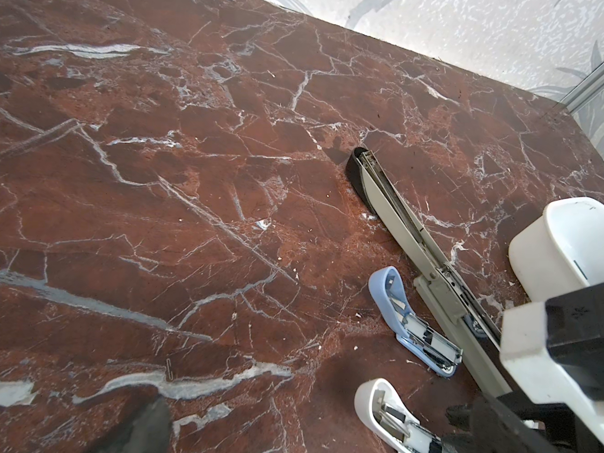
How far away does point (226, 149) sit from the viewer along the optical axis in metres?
0.299

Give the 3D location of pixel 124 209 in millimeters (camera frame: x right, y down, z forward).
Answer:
(-132, -11, 239)

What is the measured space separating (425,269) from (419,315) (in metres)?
0.040

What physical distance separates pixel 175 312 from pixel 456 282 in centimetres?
23.7

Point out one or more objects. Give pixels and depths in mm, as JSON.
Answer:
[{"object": "small white stapler", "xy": [385, 415], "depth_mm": 198}, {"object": "long grey stapler", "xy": [400, 221], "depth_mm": 290}, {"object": "small blue stapler", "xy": [404, 315], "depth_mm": 250}]

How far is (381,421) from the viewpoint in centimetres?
19.8

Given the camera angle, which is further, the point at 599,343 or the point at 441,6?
the point at 441,6

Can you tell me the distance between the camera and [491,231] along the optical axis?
14.57 inches

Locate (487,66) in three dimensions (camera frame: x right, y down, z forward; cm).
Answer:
(39.4, -31.6, 63.7)

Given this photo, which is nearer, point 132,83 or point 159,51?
point 132,83

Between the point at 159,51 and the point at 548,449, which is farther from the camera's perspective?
the point at 159,51

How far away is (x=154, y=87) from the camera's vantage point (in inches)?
12.19

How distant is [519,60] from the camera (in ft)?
2.087

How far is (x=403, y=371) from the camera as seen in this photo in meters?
0.243

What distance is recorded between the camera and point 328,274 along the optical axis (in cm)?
26.6

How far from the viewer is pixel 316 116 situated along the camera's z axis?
368 mm

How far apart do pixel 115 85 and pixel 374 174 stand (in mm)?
254

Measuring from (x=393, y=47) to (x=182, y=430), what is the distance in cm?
57.5
